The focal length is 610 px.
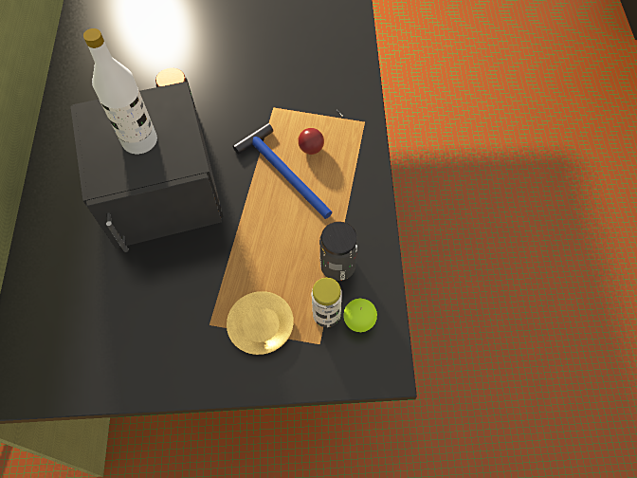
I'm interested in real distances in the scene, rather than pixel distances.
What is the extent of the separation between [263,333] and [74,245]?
0.498 m

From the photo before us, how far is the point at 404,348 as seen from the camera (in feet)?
4.364

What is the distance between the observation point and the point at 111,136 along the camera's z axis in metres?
1.363

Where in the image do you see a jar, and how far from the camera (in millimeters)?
(338,250), 1282 millimeters

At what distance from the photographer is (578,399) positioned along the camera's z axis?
2.070 m

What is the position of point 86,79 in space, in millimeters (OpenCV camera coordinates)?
(-625, -431, 1695)

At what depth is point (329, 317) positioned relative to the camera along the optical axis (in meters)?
1.294

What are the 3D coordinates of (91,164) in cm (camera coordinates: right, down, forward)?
(-48.0, -15.8, 132.9)

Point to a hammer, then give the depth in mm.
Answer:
(281,166), 1526 mm

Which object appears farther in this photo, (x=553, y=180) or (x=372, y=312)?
(x=553, y=180)

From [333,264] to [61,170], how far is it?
0.743 m

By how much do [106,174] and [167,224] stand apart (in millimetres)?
177

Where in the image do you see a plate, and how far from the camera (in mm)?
[260, 322], 1359 mm

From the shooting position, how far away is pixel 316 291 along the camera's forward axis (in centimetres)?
124.2

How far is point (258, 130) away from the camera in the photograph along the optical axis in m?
1.577

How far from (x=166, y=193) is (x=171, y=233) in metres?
0.171

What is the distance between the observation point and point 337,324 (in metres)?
1.358

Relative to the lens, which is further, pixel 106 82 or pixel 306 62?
pixel 306 62

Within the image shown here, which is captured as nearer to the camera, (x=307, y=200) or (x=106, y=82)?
(x=106, y=82)

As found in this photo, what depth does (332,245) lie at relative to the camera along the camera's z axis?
128.9cm
